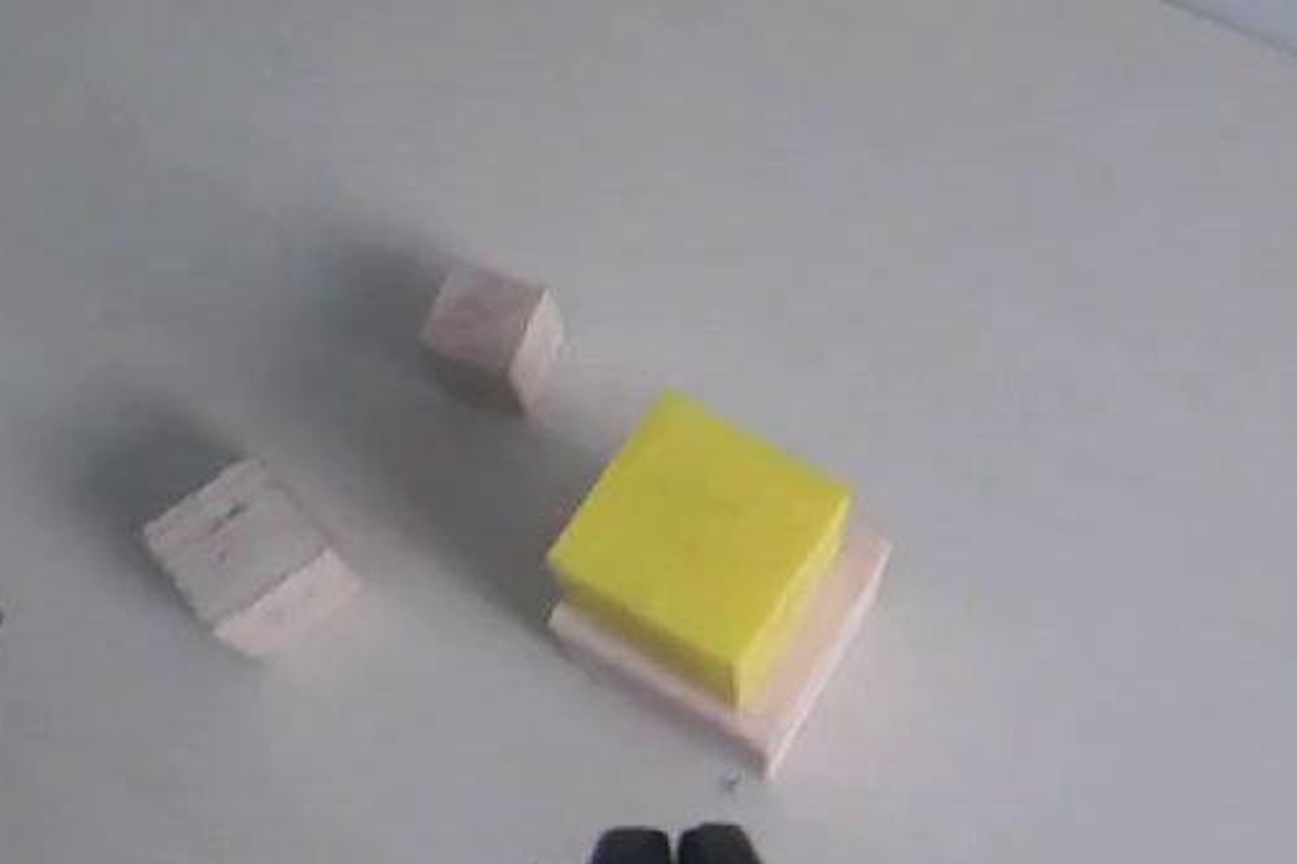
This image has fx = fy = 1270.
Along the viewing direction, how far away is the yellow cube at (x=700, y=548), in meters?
Approx. 0.334 m
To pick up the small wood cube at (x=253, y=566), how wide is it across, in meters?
Approx. 0.050 m
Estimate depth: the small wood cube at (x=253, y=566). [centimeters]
Approx. 45.0 cm
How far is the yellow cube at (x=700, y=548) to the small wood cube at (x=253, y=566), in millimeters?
Approx. 193 mm
